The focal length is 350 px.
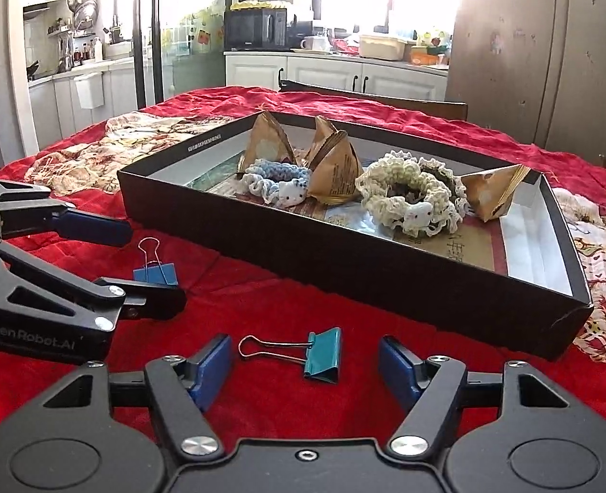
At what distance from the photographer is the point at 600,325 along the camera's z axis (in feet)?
0.55

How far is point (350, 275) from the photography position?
0.19 metres

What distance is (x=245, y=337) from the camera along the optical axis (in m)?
0.17

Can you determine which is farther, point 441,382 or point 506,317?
point 506,317

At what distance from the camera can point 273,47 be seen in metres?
1.85

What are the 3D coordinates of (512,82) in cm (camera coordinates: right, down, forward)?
(79.6, -63.1, 108.6)

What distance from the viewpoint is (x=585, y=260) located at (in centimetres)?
23.4

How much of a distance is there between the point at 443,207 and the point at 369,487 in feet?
0.71

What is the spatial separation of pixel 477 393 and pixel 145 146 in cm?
45.1

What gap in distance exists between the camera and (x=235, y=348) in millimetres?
164

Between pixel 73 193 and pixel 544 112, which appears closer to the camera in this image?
pixel 73 193

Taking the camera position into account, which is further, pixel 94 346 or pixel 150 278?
pixel 150 278

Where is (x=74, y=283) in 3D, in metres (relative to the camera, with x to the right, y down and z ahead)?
(-0.090, 0.014, 0.119)

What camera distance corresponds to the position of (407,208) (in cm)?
22.6

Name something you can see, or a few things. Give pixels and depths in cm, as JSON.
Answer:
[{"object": "black tray", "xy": [356, 265], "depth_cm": 18.3}, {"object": "teal binder clip", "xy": [323, 355], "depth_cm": 15.6}]

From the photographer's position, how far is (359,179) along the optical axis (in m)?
0.26

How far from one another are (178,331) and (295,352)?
0.06 meters

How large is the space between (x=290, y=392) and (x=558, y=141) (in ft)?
4.77
